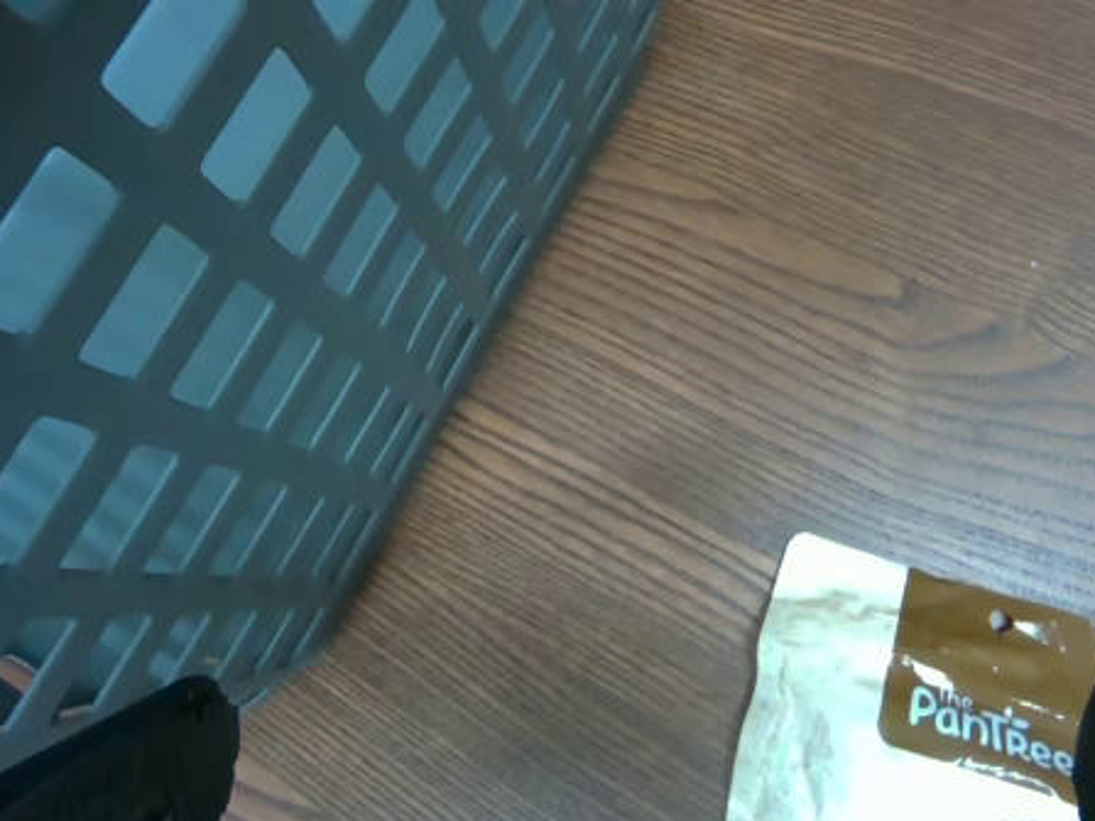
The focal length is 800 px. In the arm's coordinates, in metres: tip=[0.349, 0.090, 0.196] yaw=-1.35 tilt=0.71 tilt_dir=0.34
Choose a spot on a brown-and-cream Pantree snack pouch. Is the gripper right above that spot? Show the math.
Brown-and-cream Pantree snack pouch: pixel (929, 675)
Spot straight below the gripper: (693, 674)
Error right in the picture ≈ 0.079 m
Error up in the picture ≈ 0.001 m
Picture right, in the arm's axes = (cos(yaw), sin(yaw)) = (cos(-1.35), sin(-1.35)) = (0.219, -0.976)
Picture up, in the arm's axes = (-sin(yaw), cos(yaw)) = (0.976, 0.219)
Move = error right × picture right + error up × picture up = 0.079 × (0.219, -0.976) + 0.001 × (0.976, 0.219) = (0.018, -0.077) m
Target = tip + move = (0.349, 0.090) + (0.018, -0.077) = (0.367, 0.013) m
Length of the move = √(0.018² + (-0.077)²) = 0.079 m
Lined up (within 0.02 m)? 0.079 ≥ 0.02, so no
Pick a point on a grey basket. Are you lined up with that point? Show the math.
Grey basket: pixel (211, 199)
Spot straight below the gripper: (693, 674)
Error right in the picture ≈ -0.078 m
Error up in the picture ≈ 0.084 m
Picture right, in the arm's axes = (cos(yaw), sin(yaw)) = (cos(-1.35), sin(-1.35)) = (0.219, -0.976)
Picture up, in the arm's axes = (-sin(yaw), cos(yaw)) = (0.976, 0.219)
Move = error right × picture right + error up × picture up = -0.078 × (0.219, -0.976) + 0.084 × (0.976, 0.219) = (0.065, 0.095) m
Target = tip + move = (0.349, 0.090) + (0.065, 0.095) = (0.414, 0.185) m
Length of the move = √(0.065² + 0.095²) = 0.115 m
Lined up (within 0.02 m)? 0.115 ≥ 0.02, so no
